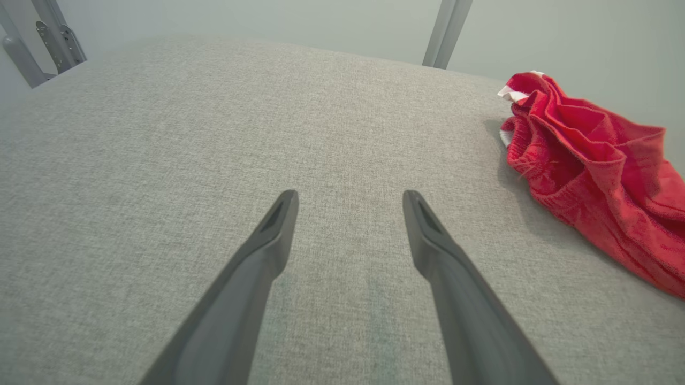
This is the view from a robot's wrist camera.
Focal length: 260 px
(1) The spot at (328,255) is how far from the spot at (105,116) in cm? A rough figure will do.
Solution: The distance is about 22 cm.
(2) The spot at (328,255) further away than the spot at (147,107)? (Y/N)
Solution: N.
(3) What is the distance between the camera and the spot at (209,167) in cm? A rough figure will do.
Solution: I'd estimate 18 cm.
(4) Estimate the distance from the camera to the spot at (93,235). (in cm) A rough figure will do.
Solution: It's about 14 cm away.
